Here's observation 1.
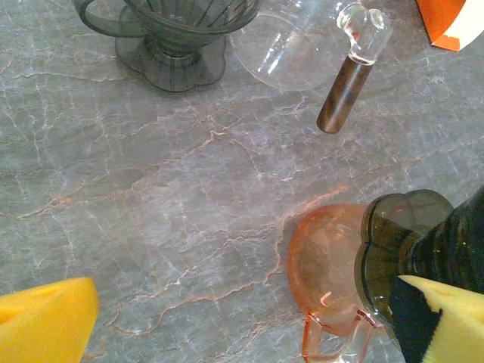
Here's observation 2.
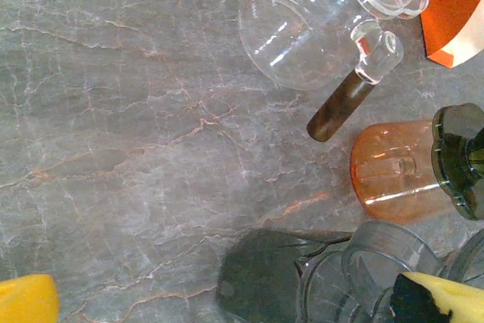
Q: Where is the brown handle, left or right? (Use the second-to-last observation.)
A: right
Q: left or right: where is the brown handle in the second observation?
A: right
